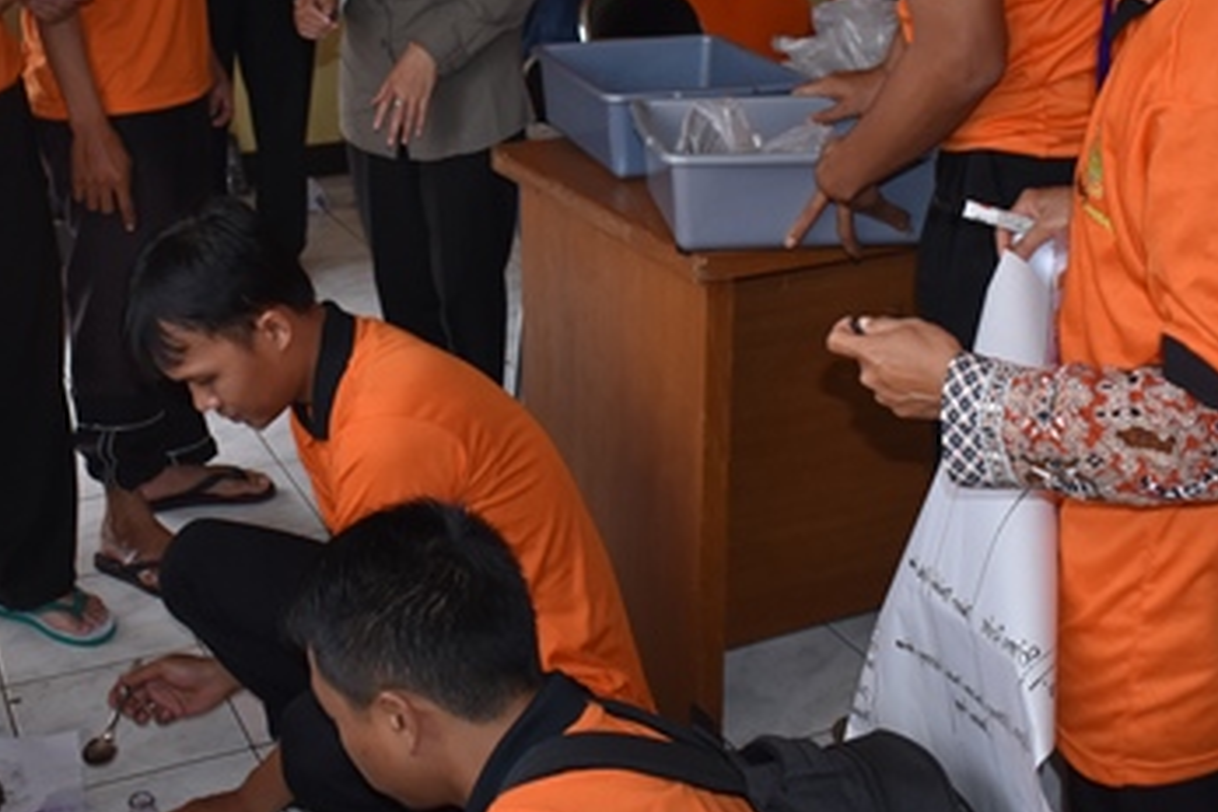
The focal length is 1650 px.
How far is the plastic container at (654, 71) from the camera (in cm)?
272.0
